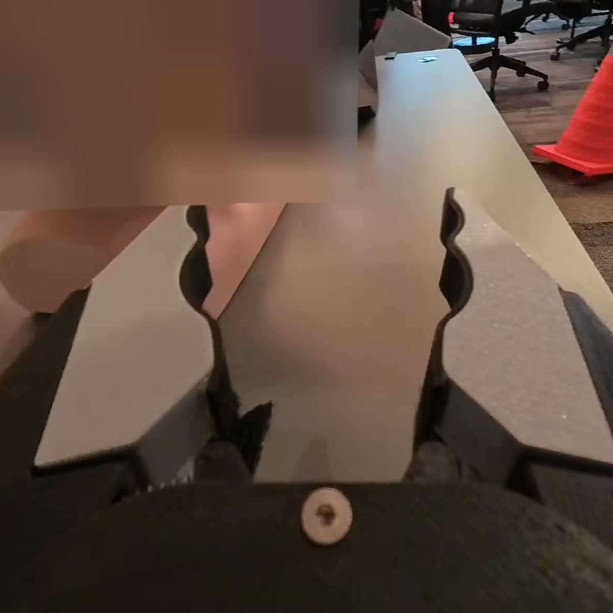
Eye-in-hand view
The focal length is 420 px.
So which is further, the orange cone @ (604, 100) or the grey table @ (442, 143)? the orange cone
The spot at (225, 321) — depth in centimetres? 26.7 cm
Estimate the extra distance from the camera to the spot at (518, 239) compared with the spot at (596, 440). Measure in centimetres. 21.3 cm
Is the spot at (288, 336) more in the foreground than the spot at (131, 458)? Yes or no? no
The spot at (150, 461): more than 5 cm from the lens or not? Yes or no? yes
